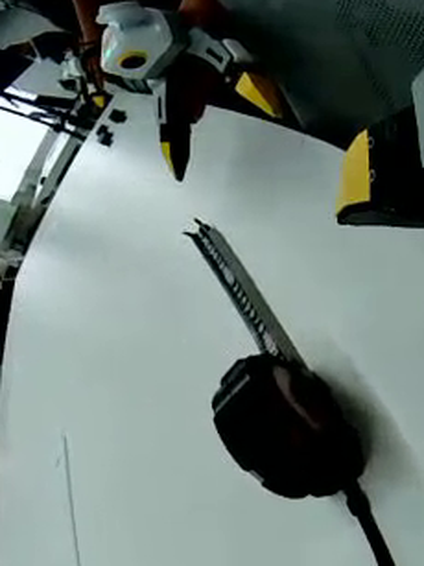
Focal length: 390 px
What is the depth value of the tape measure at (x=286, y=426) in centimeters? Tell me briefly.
The distance between the lens and the tape measure at (x=286, y=426) is 18.4 centimeters.
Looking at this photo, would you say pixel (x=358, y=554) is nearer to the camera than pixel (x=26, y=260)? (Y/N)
Y.
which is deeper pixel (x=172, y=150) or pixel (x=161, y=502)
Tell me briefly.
Checking pixel (x=172, y=150) against pixel (x=161, y=502), the farther from the camera turns out to be pixel (x=172, y=150).
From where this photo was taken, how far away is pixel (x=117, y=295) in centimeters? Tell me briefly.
Along the camera's viewing axis, pixel (x=117, y=295) is 60.5 centimeters out.
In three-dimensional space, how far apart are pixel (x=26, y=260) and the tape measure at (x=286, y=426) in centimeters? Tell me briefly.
Straight-line distance, pixel (x=26, y=260) to the tape measure at (x=286, y=426): 172.0 centimeters.
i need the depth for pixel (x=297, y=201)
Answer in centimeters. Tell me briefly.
Seen from the camera, pixel (x=297, y=201) lies at a depth of 35.8 centimeters.
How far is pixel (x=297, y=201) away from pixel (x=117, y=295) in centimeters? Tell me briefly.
The distance from pixel (x=297, y=201) to pixel (x=117, y=295) is 34.8 centimeters.
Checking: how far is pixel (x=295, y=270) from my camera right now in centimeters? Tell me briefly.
The z-distance from the camera to pixel (x=295, y=270) is 32.4 centimeters.
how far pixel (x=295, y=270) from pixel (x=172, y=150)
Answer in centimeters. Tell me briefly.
The actual distance between pixel (x=295, y=270) and pixel (x=172, y=150) is close to 18.8 centimeters.
